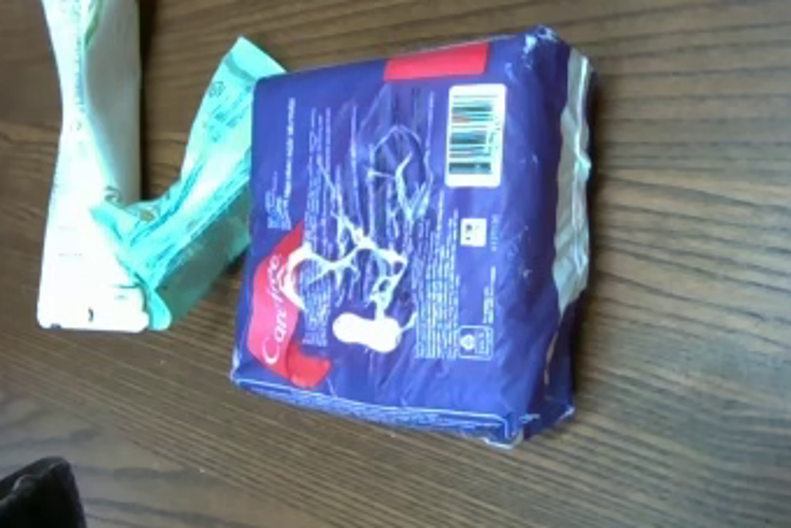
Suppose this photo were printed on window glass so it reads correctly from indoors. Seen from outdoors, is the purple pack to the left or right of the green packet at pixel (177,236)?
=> left
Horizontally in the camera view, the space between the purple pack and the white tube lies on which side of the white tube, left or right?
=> right
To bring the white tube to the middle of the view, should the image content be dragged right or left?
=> right
